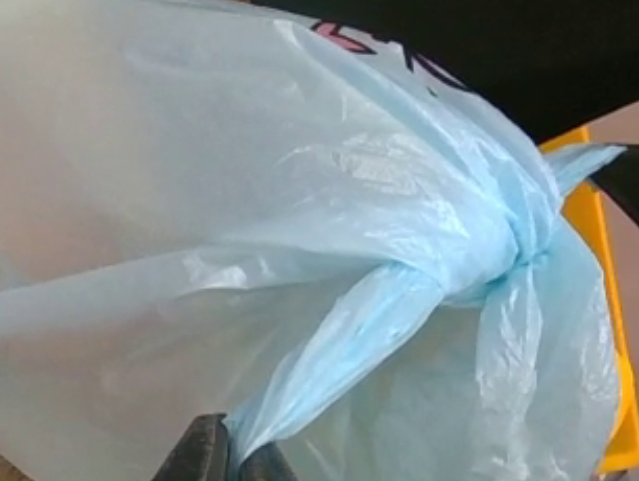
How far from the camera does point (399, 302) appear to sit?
0.168 m

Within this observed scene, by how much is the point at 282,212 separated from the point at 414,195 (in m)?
0.029

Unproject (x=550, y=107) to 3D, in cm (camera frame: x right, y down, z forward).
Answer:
(8.7, -5.0, 33.1)

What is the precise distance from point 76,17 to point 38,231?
63 mm

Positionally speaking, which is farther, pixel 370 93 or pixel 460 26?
pixel 460 26

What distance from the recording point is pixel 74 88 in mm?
214

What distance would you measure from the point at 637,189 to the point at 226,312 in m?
0.262

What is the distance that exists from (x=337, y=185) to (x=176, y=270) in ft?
0.133

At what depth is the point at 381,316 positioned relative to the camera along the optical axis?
0.532 feet

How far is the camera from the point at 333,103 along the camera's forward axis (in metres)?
0.197

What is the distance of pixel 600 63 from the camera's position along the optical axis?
30.9cm

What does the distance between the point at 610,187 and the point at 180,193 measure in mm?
251

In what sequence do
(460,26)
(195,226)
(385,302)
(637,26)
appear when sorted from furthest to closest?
(460,26)
(637,26)
(195,226)
(385,302)

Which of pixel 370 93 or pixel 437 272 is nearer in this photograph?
pixel 437 272

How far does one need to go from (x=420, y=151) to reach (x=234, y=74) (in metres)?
0.050

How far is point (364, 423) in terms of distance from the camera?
19.9 cm

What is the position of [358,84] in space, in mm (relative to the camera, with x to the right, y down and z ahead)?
(9, -36, 199)

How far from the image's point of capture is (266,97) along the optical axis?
7.87 inches

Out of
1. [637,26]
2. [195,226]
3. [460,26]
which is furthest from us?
[460,26]

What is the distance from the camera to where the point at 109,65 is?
0.215 m

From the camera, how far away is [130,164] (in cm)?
20.0

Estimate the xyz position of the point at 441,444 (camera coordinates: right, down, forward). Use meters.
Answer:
(0.029, 0.049, 0.195)

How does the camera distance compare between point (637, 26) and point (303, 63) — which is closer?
point (303, 63)
